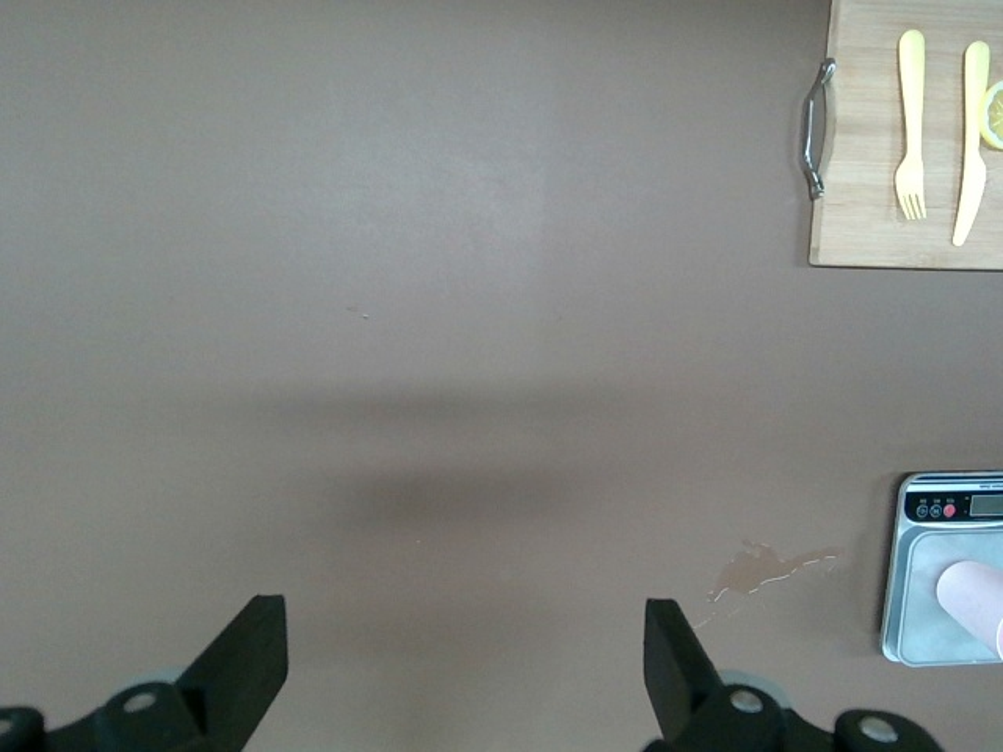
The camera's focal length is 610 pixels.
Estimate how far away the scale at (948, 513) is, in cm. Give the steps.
True span: about 20.0 cm
Edge pixels: (942, 473), (942, 665)
Apparent span = 665 - 473 = 192 px
Depth = focal length * true span / apparent span = 610 * 20.0 / 192 = 63.5 cm
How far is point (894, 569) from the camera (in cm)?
60.3
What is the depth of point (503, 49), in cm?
50.3
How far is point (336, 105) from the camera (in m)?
0.500
